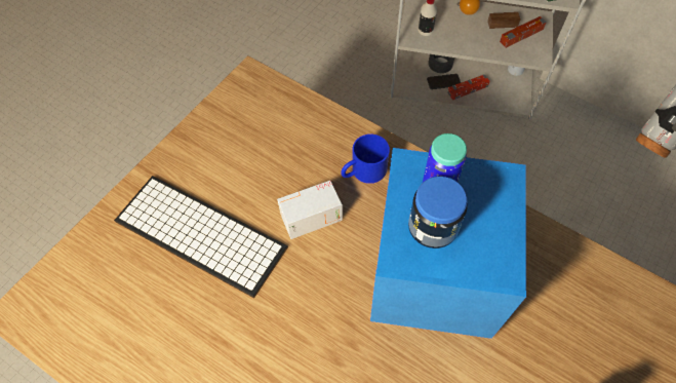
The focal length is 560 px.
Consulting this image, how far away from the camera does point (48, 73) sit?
2574 mm

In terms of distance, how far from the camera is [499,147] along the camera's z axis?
2.346 m

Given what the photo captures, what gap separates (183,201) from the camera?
4.106ft

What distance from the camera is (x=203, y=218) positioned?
1.227m

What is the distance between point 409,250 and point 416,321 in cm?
21.7

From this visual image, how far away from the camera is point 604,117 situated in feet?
7.933

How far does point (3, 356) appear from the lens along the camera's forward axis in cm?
194.2

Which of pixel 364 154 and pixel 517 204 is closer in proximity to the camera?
pixel 517 204

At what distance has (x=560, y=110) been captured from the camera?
2.440m

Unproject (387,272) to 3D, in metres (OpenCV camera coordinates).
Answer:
(0.081, 0.133, 0.913)

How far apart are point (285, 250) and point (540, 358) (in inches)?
22.05

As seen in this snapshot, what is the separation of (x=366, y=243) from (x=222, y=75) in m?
1.599

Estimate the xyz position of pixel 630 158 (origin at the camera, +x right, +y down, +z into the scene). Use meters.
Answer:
(1.228, -0.138, 2.309)

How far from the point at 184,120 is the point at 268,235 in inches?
15.18

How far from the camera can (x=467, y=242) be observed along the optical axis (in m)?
0.938

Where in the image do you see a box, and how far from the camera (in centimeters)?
[310, 209], 116.8 centimeters

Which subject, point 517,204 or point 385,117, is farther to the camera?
point 385,117

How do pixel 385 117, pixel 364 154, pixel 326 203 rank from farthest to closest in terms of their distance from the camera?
pixel 385 117, pixel 364 154, pixel 326 203
